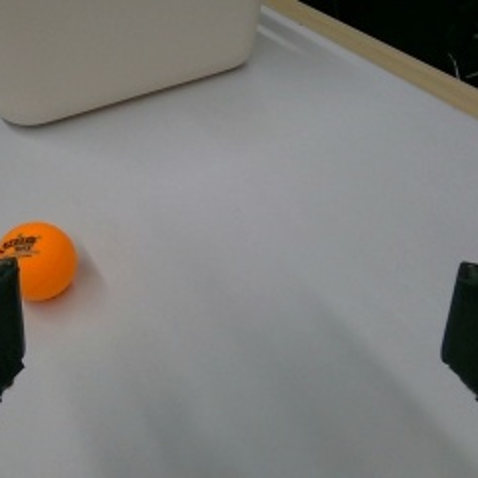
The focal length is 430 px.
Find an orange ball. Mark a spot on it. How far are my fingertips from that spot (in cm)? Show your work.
Where the fingertips would meet: pixel (222, 264), depth ≈ 11.2 cm
Orange ball: pixel (34, 243), depth ≈ 20.7 cm
Ahead = object depth - fingertip depth = 20.7 - 11.2 = 9.5 cm
Right of the fingertips ≈ -8.2 cm
Down from the fingertips ≈ -0.4 cm
Total distance = √(ahead² + right² + down²) = √(9.5² + (-8.2)² + (-0.4)²) = 12.6 cm
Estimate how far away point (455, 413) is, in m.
0.19
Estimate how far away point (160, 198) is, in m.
0.29
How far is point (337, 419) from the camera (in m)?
0.19
